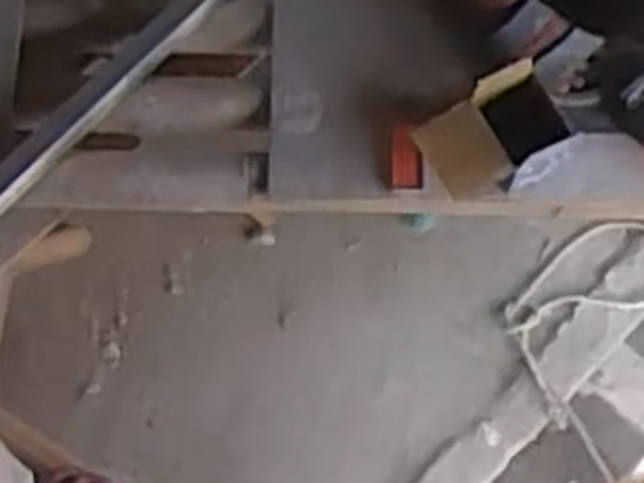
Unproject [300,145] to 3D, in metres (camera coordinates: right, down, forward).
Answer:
(-0.031, -0.133, 1.659)

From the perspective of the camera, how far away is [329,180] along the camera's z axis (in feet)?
5.325

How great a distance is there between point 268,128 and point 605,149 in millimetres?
460

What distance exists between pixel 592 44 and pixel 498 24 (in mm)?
129

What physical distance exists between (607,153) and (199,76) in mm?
589

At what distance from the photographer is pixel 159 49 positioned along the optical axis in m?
1.757

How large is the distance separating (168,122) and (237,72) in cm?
12.7

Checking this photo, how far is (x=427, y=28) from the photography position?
1.701m

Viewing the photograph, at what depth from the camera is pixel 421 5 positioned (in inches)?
67.37

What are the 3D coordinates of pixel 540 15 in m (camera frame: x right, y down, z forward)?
(0.287, -0.297, 1.595)

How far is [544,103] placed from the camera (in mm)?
1561

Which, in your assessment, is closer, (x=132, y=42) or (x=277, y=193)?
(x=277, y=193)

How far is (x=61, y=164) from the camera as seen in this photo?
165.6 cm

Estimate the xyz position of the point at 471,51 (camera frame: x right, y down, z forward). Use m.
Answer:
(0.207, -0.263, 1.674)

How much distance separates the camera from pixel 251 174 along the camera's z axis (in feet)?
5.366

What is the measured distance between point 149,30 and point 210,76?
11.8cm

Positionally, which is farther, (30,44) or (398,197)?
(30,44)

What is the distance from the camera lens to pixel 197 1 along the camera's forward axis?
1.734m

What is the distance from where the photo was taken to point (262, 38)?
5.770 feet

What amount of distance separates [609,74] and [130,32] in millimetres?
701
